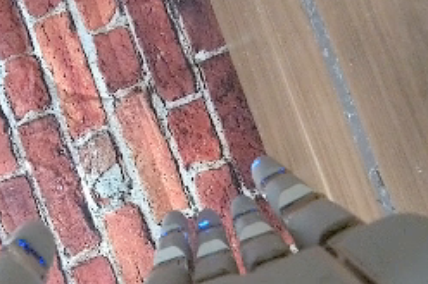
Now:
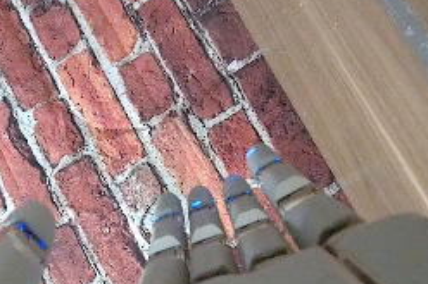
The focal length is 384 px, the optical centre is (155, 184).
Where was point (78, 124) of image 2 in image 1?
[47, 83]
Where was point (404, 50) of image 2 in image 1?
[322, 69]
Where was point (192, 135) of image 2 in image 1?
[152, 112]
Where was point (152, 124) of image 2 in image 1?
[117, 96]
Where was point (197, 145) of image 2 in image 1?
[156, 123]
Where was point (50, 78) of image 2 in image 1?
[26, 33]
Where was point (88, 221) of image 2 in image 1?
[44, 176]
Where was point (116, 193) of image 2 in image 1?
[74, 155]
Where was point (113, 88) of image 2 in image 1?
[85, 55]
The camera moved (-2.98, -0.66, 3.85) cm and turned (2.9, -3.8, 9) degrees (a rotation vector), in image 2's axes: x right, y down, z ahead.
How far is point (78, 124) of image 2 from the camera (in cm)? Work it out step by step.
In image 1: (47, 83)
Lens distortion: small, but non-square pixels can throw off triangulation
Depth by eye ≈ 54.5 cm
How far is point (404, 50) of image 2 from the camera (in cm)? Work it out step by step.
In image 1: (322, 69)
Lens distortion: small, but non-square pixels can throw off triangulation
Depth by eye ≈ 25.6 cm
